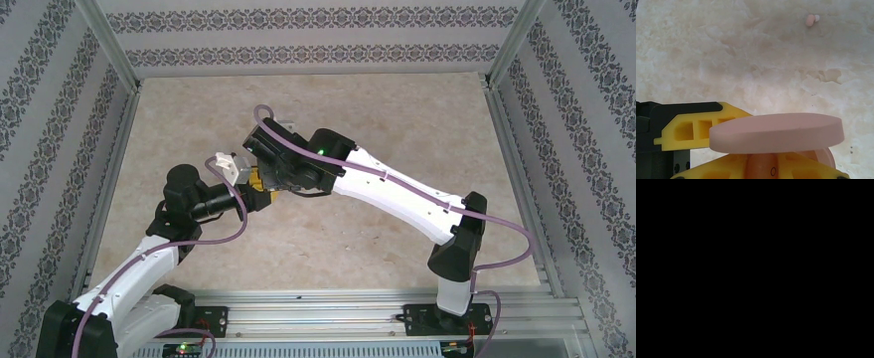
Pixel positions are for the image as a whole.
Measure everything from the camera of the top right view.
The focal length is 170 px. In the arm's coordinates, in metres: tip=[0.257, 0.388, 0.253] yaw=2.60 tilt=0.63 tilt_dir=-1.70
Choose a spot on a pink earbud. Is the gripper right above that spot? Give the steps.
Pink earbud: pixel (759, 172)
Where the gripper would land: (761, 158)
Error right in the image ~ 0.002 m
Error up in the image ~ -0.003 m
Image right, in the arm's axes = (cos(yaw), sin(yaw)) = (cos(2.60), sin(2.60)) = (-0.857, 0.516)
Image up, in the arm's axes = (-sin(yaw), cos(yaw)) = (-0.516, -0.857)
Move = error right * image right + error up * image up = 0.002 * (-0.857, 0.516) + (-0.003) * (-0.516, -0.857) = (0.000, 0.004) m
Target = tip + move = (0.257, 0.388) + (0.000, 0.004) = (0.257, 0.392) m
Distance to move = sqrt(0.000**2 + 0.004**2) = 0.004 m
Lined up (within 0.02 m)? 0.004 < 0.02, so yes
